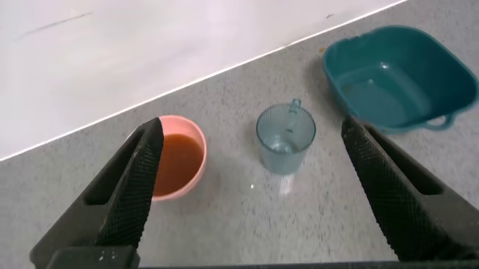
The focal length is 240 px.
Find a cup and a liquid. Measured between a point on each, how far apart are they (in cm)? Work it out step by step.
Cup: at (285, 124), depth ≈ 40.1 cm
Liquid: at (182, 153), depth ≈ 44.0 cm
Offset in the image plane ≈ 18.7 cm
Depth offset = 44.0 − 40.1 = 3.9 cm
Distance = √(offset in the image plane² + depth offset²) = √(18.7² + 3.9²) = 19.1 cm
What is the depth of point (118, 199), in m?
0.076
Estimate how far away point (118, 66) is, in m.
0.452
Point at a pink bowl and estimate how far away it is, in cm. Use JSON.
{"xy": [178, 125], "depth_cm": 43.6}
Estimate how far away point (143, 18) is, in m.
0.402
